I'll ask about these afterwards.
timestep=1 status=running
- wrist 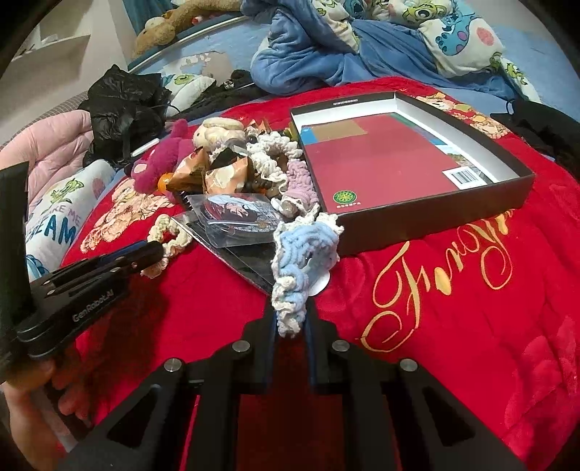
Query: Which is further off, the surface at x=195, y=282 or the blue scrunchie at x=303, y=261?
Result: the surface at x=195, y=282
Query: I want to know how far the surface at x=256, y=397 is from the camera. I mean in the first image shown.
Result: 10.5 centimeters
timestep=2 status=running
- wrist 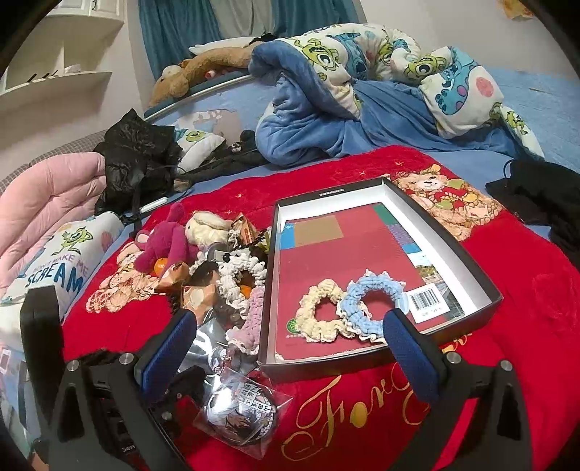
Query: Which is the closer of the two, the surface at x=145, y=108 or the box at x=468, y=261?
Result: the box at x=468, y=261
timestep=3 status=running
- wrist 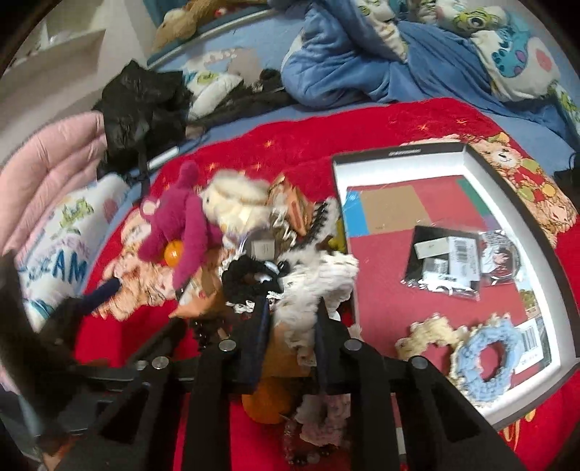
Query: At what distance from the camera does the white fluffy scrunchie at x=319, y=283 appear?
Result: 11.8 centimeters
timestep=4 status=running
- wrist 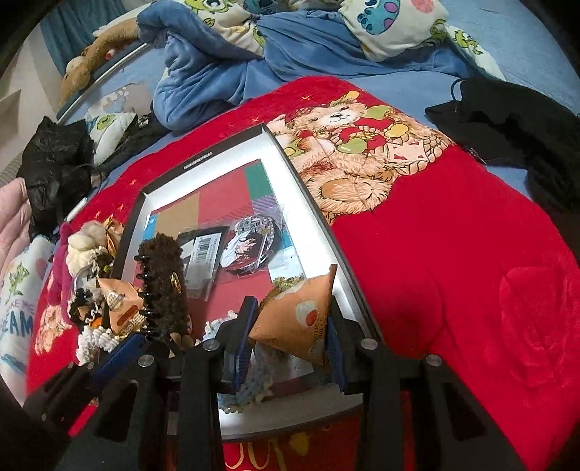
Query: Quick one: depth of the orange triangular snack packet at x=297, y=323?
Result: 9.6 centimeters
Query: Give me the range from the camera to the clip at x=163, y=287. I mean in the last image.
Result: 12.8 centimeters
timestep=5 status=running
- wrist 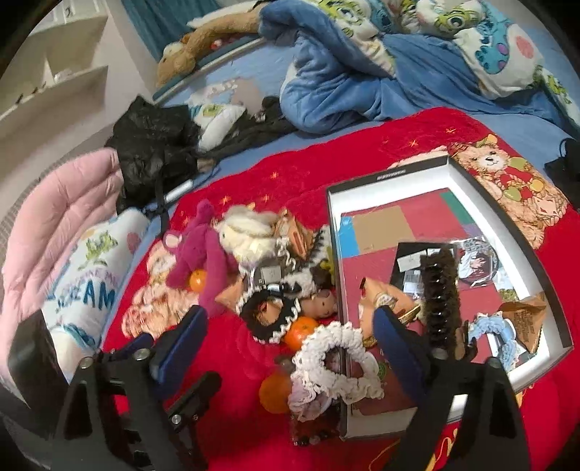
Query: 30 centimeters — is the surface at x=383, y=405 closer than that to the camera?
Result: yes
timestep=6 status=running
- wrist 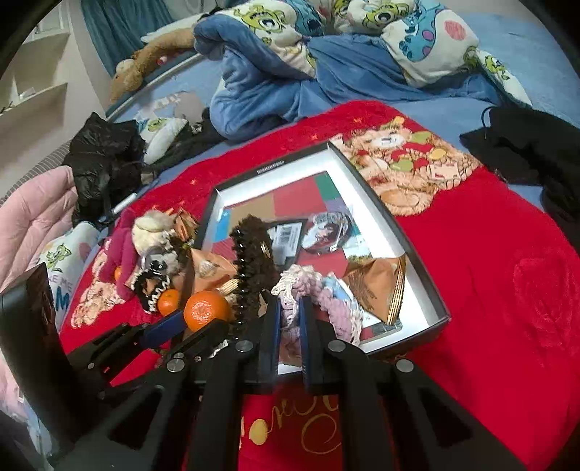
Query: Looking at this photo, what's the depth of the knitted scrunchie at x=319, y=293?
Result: 13.3 centimeters
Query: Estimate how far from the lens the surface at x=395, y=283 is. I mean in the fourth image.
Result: 13.3 centimeters
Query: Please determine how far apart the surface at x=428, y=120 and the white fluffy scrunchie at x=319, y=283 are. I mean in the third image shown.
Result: 47.3 centimeters
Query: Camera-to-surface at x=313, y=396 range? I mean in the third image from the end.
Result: 10.3 centimeters
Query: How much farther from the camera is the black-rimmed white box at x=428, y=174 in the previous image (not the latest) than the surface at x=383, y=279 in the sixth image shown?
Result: 13.9 centimeters
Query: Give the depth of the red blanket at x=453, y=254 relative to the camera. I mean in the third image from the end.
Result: 12.8 centimeters
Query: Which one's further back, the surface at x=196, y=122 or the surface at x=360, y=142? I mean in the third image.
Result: the surface at x=196, y=122
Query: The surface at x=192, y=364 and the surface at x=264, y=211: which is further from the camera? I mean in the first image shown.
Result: the surface at x=264, y=211
